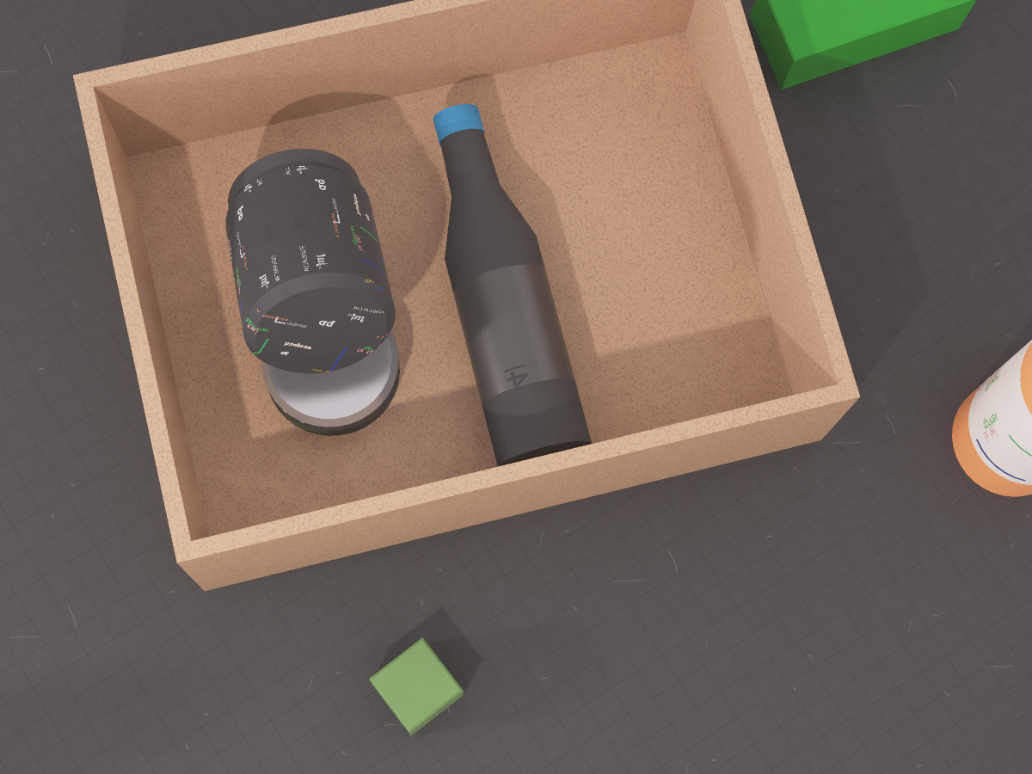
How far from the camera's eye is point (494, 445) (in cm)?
115.9

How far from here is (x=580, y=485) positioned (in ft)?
3.755

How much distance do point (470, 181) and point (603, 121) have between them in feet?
0.377

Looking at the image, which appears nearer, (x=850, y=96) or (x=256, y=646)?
(x=256, y=646)

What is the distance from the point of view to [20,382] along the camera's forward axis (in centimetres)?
120.0

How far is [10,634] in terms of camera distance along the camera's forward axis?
3.815ft

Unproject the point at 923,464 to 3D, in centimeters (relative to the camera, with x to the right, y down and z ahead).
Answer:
(25.9, 5.0, 120.6)

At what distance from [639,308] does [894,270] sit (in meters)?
0.170

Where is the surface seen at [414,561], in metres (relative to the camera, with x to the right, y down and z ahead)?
(-0.064, 0.109, 1.181)

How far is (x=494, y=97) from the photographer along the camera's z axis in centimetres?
125.3

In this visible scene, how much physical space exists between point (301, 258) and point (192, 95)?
0.514ft

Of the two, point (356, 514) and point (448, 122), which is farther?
point (448, 122)

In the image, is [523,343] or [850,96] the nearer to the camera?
[523,343]

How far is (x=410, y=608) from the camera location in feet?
3.852

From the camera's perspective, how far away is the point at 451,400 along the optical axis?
47.37 inches

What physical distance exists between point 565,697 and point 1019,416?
1.056 ft

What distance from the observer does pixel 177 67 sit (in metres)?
1.126

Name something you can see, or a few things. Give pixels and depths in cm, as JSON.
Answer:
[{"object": "bottle", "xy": [505, 304], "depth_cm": 115.7}, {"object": "jar", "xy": [307, 262], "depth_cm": 108.0}]
